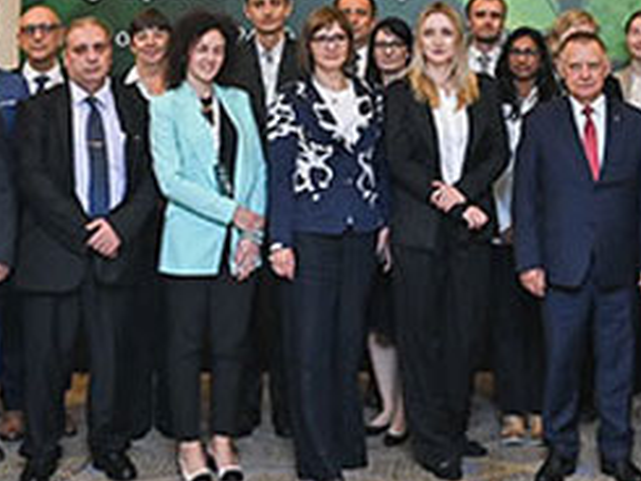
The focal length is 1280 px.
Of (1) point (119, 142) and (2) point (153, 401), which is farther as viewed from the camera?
(2) point (153, 401)

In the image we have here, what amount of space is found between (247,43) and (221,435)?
1.42 meters

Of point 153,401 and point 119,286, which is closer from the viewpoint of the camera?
point 119,286

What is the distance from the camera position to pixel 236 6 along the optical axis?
670 cm

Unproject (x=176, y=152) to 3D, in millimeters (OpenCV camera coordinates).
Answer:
(-422, -263, 3903)

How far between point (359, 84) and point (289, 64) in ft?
2.11

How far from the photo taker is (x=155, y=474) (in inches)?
165

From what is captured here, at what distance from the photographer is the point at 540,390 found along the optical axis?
15.3 feet

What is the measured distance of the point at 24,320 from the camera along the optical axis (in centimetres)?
411

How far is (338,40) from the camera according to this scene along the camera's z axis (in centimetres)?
392

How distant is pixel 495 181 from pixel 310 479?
1109 mm

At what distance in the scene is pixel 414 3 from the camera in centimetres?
667

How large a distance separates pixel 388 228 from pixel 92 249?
2.96ft

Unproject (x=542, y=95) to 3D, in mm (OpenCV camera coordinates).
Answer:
(805, -526, 4572)

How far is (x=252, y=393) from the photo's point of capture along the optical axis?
4.89 meters

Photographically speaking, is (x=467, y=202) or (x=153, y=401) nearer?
(x=467, y=202)

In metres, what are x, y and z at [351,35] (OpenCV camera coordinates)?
(0.10, -0.64, 4.01)

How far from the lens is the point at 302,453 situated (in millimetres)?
4042

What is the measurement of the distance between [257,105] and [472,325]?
1.05 metres

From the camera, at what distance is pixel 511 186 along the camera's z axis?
4.41 meters

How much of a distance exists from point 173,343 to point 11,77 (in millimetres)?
1245
